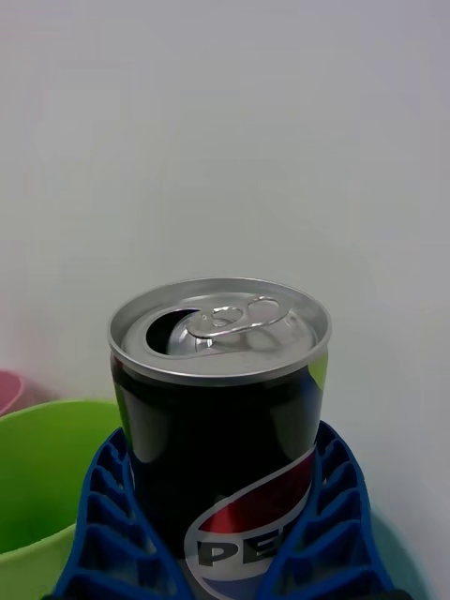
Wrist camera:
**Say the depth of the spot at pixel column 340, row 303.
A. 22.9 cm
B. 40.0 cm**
A

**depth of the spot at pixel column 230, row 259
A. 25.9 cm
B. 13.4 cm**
A

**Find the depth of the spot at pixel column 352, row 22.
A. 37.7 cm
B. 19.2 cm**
B

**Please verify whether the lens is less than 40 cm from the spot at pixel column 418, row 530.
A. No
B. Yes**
B

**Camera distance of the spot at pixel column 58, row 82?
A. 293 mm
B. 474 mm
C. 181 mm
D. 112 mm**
A

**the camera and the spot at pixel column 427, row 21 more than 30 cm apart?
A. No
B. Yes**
A

